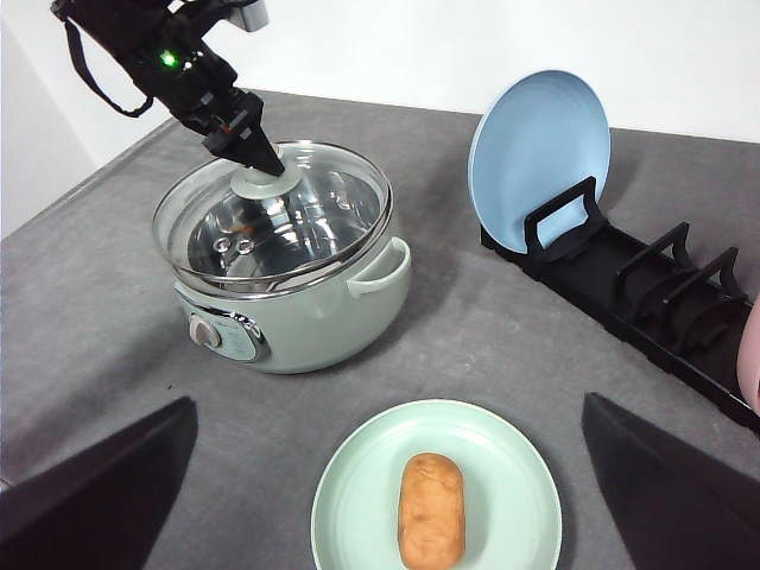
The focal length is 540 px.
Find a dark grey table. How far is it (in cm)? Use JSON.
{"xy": [498, 343], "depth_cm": 56.9}
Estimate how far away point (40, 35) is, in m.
1.27
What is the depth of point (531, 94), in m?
0.58
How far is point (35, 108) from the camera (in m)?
1.39
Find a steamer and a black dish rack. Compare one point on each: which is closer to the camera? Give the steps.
Steamer: pixel (291, 303), depth ≈ 48.4 cm
Black dish rack: pixel (643, 303), depth ≈ 54.3 cm
Compare the depths: 48.4 < 54.3
Closer: steamer
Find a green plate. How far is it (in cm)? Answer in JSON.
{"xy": [511, 487], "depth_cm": 45.3}
